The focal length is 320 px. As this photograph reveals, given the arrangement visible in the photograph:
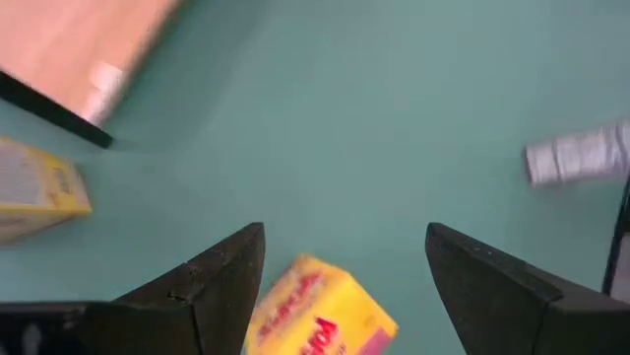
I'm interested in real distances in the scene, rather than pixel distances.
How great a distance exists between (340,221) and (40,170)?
225mm

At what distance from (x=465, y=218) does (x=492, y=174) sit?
0.200ft

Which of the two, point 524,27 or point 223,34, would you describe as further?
point 524,27

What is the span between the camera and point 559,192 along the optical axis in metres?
0.367

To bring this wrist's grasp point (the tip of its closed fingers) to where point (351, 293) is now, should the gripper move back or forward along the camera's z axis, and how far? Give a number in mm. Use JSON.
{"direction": "forward", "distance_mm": 68}

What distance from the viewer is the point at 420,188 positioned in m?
0.324

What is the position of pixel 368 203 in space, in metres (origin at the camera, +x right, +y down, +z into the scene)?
(0.049, 0.022, 0.309)

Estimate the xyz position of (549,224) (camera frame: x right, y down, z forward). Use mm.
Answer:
(265, 49, 360)

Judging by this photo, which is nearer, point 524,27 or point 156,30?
point 156,30

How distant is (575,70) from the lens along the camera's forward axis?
1.283 feet

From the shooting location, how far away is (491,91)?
0.357m

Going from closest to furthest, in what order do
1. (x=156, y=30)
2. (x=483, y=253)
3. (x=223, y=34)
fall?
(x=483, y=253) → (x=156, y=30) → (x=223, y=34)

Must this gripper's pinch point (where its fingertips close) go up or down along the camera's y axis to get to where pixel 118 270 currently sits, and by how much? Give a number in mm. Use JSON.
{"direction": "down", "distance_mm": 52}

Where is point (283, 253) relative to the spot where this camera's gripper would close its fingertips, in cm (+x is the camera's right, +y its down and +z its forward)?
(-4.0, 4.6, 17.6)

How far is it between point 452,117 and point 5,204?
1.190 ft

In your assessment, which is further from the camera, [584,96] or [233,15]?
[584,96]

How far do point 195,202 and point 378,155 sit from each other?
0.176 metres

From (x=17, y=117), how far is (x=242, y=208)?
18.5 centimetres

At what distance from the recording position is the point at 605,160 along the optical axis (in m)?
0.299

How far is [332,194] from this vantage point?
0.987ft

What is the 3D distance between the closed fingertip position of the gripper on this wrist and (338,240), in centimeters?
19.2

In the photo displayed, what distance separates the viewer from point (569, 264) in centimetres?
36.2

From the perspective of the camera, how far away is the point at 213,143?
27.8 cm

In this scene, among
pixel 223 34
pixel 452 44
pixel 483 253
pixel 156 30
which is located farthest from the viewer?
pixel 452 44

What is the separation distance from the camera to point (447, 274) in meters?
0.092

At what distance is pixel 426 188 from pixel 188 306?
30.1 centimetres

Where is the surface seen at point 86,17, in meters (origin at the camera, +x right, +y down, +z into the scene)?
(-0.164, -0.116, 0.223)
